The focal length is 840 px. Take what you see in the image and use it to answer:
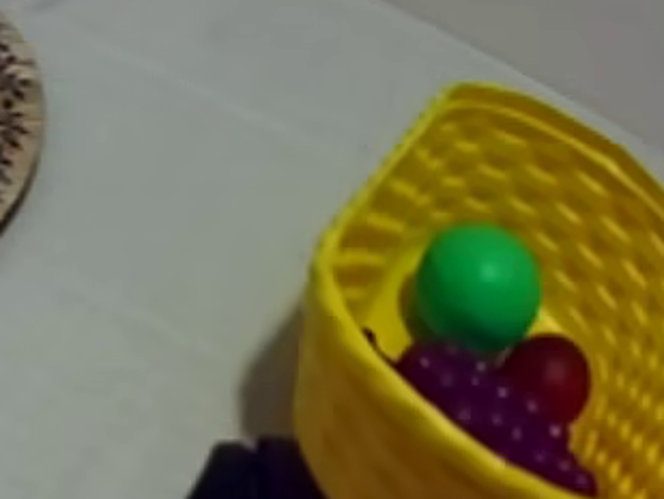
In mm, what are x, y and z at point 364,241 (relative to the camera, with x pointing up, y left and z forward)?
(3, -13, 349)

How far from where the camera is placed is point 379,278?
0.400 meters

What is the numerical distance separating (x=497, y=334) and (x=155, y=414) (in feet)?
0.524

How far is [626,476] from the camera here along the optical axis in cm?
34.5

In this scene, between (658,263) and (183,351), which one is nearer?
(183,351)

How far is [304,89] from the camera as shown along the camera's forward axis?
51.0 centimetres

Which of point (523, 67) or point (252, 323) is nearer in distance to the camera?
point (252, 323)

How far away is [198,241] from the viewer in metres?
0.400

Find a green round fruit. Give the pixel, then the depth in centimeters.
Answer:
(473, 289), 38.2 centimeters

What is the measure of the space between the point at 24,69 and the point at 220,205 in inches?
5.08

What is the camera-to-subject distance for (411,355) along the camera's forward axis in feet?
1.115

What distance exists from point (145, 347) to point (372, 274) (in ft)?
0.360

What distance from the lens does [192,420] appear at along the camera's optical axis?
1.102ft

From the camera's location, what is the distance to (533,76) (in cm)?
62.4

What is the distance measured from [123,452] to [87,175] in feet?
0.493

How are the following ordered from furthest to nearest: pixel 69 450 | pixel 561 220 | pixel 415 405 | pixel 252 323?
1. pixel 561 220
2. pixel 252 323
3. pixel 69 450
4. pixel 415 405

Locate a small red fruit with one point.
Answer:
(546, 377)

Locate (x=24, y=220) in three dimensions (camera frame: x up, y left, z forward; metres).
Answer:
(0.014, 0.142, 0.368)

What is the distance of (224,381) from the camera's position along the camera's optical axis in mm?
355
